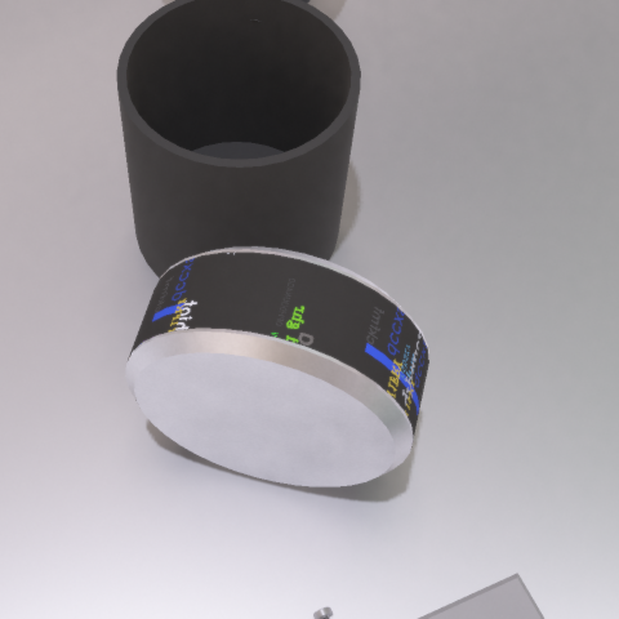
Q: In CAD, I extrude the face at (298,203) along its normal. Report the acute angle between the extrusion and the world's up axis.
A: 90 deg.
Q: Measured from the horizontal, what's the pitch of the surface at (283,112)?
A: 90 deg.
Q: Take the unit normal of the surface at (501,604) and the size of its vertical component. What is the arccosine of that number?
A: 0 deg.
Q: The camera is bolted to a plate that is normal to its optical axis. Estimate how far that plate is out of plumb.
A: 58 deg.
